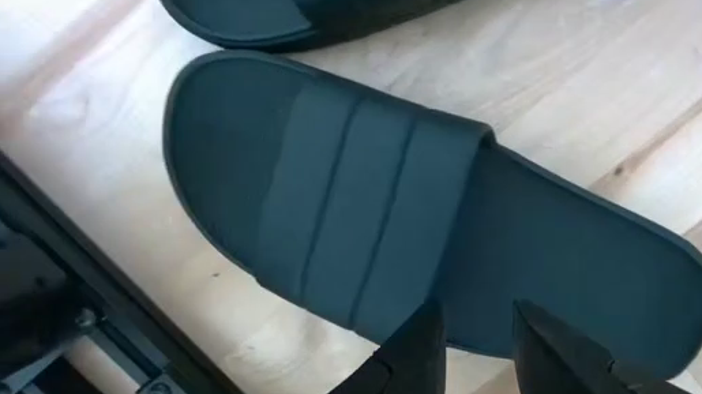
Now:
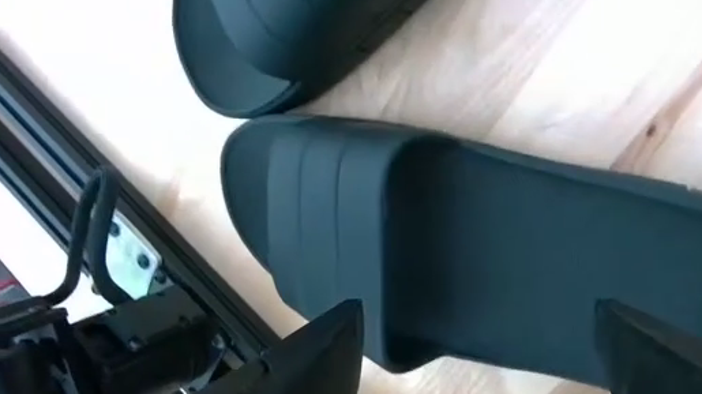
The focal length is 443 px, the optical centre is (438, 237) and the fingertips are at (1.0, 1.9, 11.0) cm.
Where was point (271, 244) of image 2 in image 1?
[268, 210]
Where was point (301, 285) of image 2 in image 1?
[305, 262]
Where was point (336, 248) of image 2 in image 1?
[380, 228]
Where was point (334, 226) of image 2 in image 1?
[385, 205]
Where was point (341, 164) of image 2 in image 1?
[409, 142]
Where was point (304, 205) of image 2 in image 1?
[344, 174]
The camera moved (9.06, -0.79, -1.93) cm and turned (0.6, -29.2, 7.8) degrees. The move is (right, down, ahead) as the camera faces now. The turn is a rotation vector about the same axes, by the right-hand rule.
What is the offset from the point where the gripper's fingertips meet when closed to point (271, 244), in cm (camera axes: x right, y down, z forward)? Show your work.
Match in image 1: (268, 210)
Lens distortion: small
Corrected for the turn = (268, 210) rotated by (-0.6, 29.2, -7.8) degrees = (500, 223)
Shift in x = 500 - 271 = 229 px
Pixels from centre = 500 - 438 = 62 px
Depth = (focal length * move right - pixels from centre * move ahead) / shift = (443 * 9.06 - 62 * (-1.93)) / 229 = (4013.58 - (-119.66)) / 229 = 4133.24 / 229 = 18.0 cm
Right of the camera = (x - centre x) * depth / focal length = (271 - 438) * 18.0 / 443 = -6.8 cm
Down from the camera = (y - centre y) * depth / focal length = (244 - 237) * 18.0 / 443 = 0.3 cm
From the fingertips = (right, down, depth) - fingertips = (-6.8, 0.3, 18.0) - (1.0, 1.9, 11.0) = (-7.8, -1.6, 7.0) cm
Between the fingers? no
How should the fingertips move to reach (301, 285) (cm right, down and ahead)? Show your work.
Match in image 1: (305, 262)
Lens distortion: small
Corrected for the turn = (305, 262) rotated by (-0.6, 29.2, -7.8) degrees = (540, 268)
Shift in x = 540 - 301 = 239 px
Pixels from centre = 540 - 438 = 102 px
Depth = (focal length * move right - pixels from centre * move ahead) / shift = (443 * 9.06 - 102 * (-1.93)) / 239 = (4013.58 - (-196.86)) / 239 = 4210.44 / 239 = 17.6 cm
Right of the camera = (x - centre x) * depth / focal length = (301 - 438) * 17.6 / 443 = -5.4 cm
Down from the camera = (y - centre y) * depth / focal length = (285 - 237) * 17.6 / 443 = 1.9 cm
From the fingertips = (right, down, depth) - fingertips = (-5.4, 1.9, 17.6) - (1.0, 1.9, 11.0) = (-6.4, 0.0, 6.6) cm
Between the fingers? no
